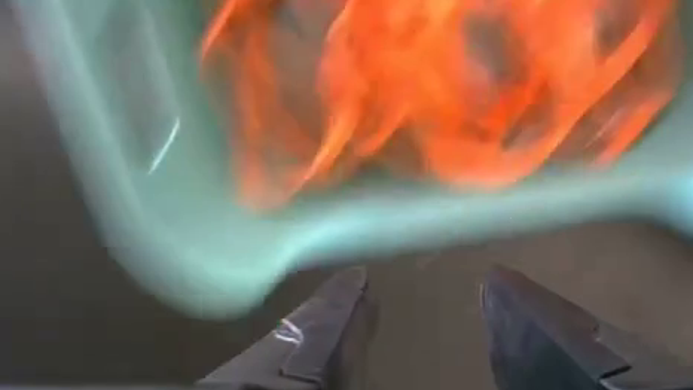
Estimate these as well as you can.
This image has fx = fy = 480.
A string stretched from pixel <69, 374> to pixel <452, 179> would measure 17cm.
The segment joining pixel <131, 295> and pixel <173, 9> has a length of 11cm.
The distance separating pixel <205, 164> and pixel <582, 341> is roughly 13cm.
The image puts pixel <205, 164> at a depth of 16cm.
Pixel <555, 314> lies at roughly 7cm from the camera.
